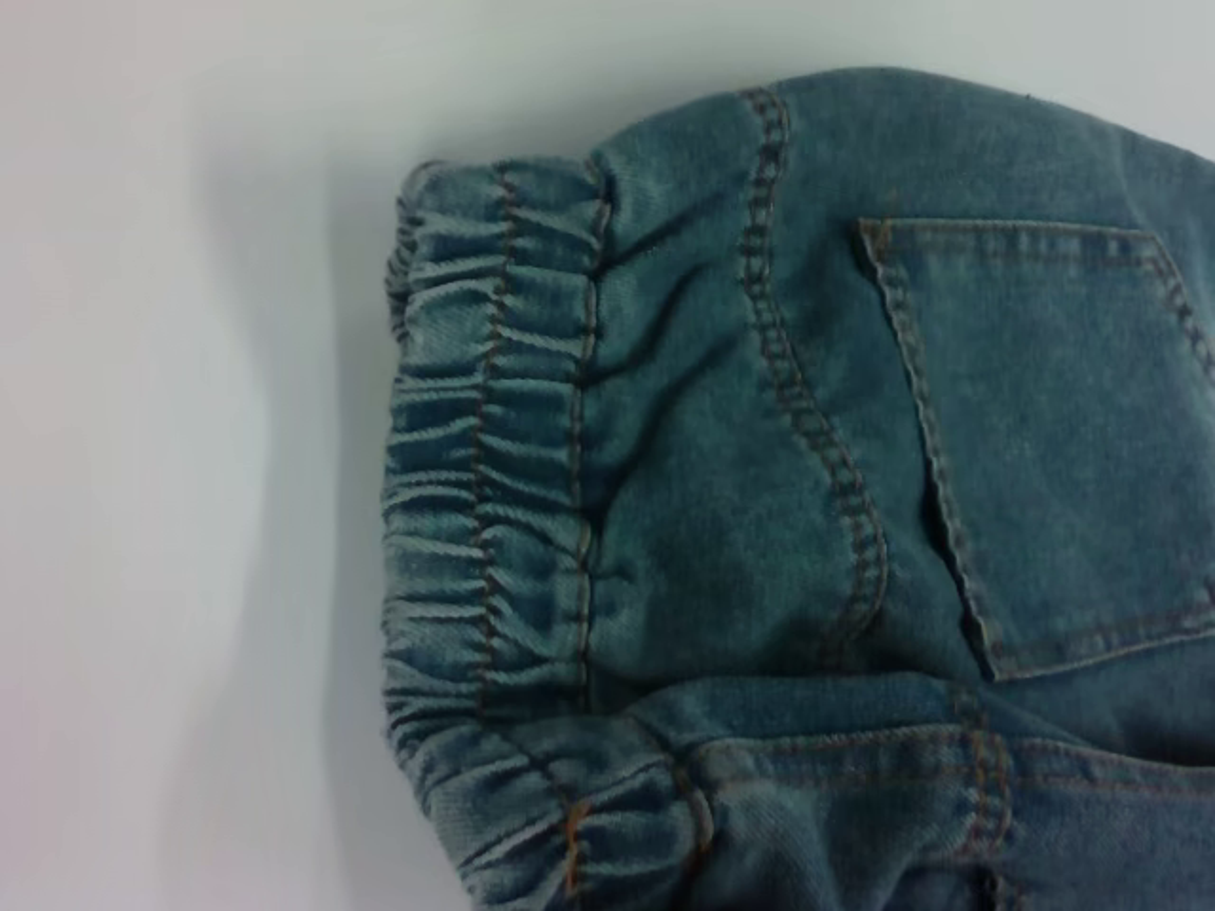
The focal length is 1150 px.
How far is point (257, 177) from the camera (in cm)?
22.6
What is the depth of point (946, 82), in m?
0.301
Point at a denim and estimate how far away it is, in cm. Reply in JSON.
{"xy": [800, 479], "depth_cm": 24.5}
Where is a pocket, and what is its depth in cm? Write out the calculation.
Position in the image: (1056, 350)
Edge pixels: (1019, 222), (1133, 649)
Span in pixels = √((1133 − 1019)² + (649 − 222)²) = 442 px
Real span ≈ 11.6 cm
Distance = focal length × real span ÷ span in pixels = 1150 × 11.6 ÷ 442 = 30.2 cm
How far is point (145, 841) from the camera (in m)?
0.190
